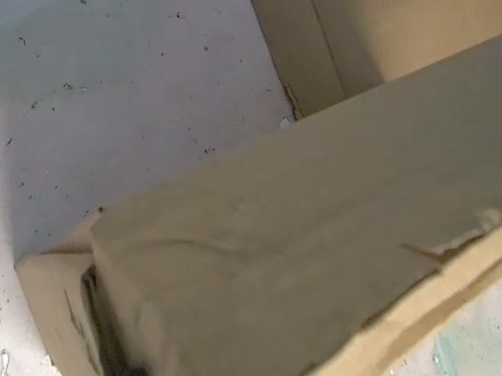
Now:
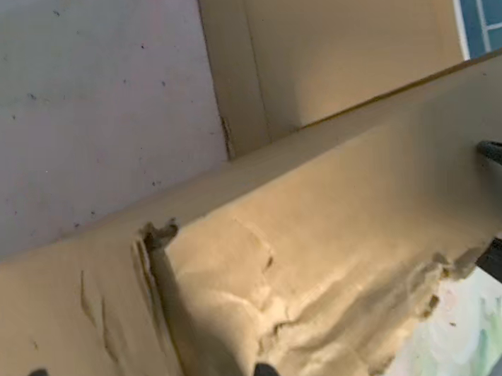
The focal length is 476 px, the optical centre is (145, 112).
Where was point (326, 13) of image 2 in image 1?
out of view
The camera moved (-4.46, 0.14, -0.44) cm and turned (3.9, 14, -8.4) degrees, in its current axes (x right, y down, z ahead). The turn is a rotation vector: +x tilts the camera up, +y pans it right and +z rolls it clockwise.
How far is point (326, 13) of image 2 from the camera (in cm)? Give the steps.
Same point in image 1: out of view, so can't triangulate
Depth by eye ≈ 44.6 cm
